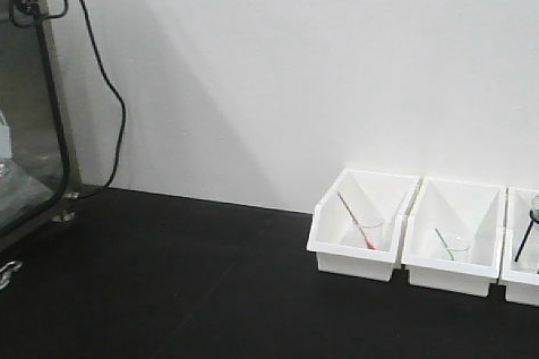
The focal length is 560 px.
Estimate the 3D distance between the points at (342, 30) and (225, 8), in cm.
24.3
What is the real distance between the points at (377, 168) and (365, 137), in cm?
6.7
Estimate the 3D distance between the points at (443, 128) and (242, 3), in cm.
46.1
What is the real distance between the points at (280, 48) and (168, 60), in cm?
26.7
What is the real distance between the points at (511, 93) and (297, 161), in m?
0.453
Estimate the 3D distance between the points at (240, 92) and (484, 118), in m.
0.498
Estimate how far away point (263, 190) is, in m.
1.237
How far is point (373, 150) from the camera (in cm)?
112.3
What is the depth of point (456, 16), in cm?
97.9
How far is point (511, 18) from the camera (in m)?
0.958
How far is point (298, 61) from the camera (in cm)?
109.9
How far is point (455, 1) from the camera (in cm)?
97.2
